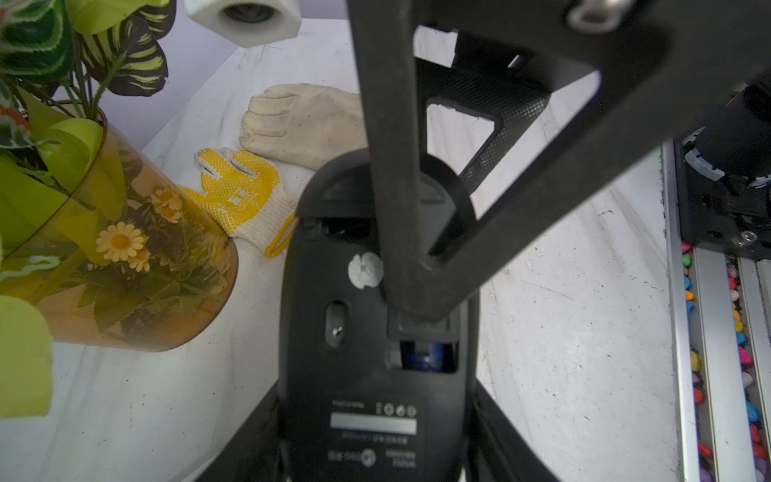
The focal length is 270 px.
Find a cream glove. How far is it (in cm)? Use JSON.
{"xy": [303, 121], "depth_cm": 38.7}
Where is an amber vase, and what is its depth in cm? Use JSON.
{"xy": [111, 298], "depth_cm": 20.2}
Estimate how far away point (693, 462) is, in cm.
18.6
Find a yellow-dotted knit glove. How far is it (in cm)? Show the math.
Position in the image: (245, 199)
Opposite edges: (224, 230), (264, 160)
Size in the image = sqrt((264 - 224)^2 + (230 - 160)^2) = 81 px
True size ≈ 10.6 cm
Distance = focal length * true size / size in the image = 270 * 10.6 / 81 = 35.3 cm
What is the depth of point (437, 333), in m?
0.071
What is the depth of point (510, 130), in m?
0.124
